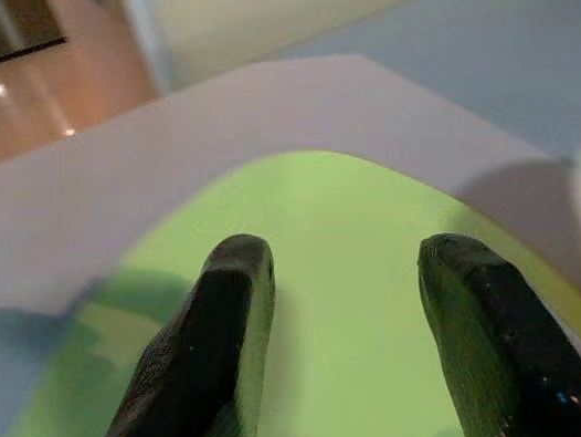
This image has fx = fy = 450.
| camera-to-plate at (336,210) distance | 8.7 in. |
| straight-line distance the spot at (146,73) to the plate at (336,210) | 9.6 in. |
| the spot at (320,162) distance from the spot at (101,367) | 5.5 in. |
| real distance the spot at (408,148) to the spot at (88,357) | 7.6 in. |
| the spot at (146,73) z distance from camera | 15.0 in. |
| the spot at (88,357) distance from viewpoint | 6.9 in. |
